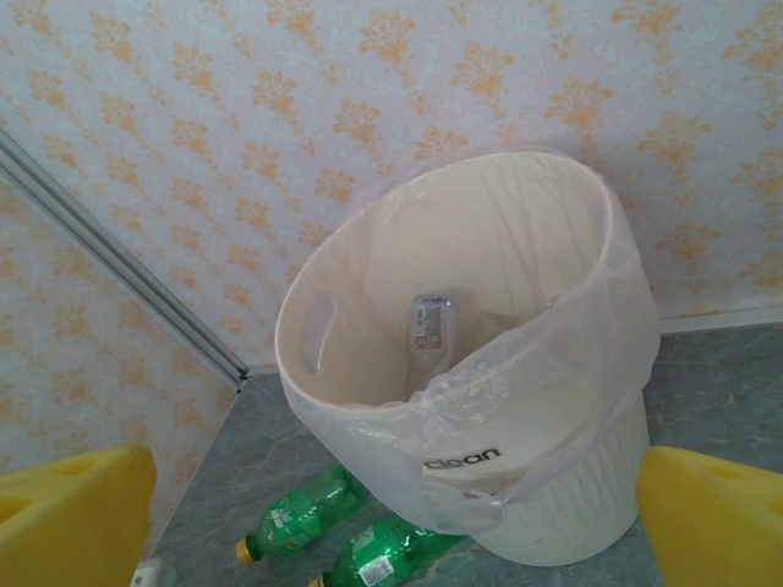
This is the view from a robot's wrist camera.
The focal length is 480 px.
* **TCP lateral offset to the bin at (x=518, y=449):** Right by 2.8 in.
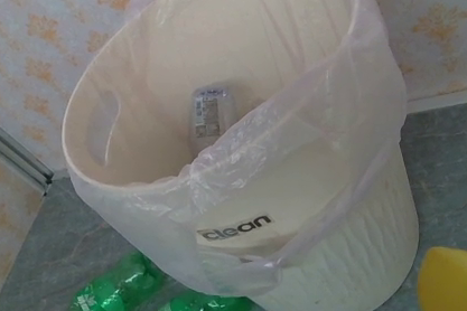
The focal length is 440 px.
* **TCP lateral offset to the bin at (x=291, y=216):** Right by 2.4 in.
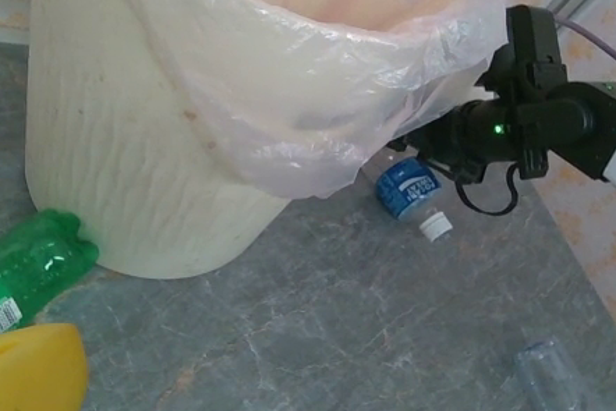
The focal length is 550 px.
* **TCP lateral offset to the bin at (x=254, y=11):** Left by 1.6 in.
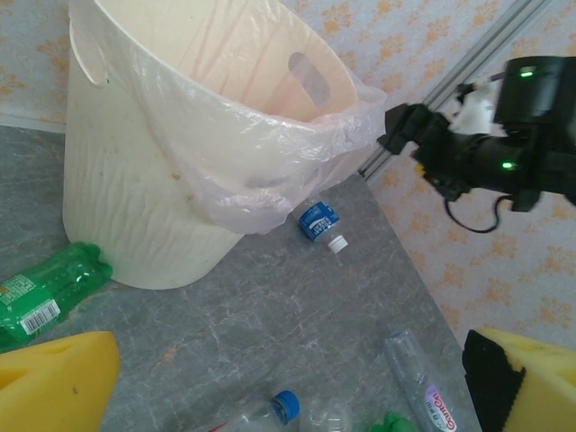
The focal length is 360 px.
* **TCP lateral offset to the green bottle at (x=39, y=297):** Left by 8.9 in.
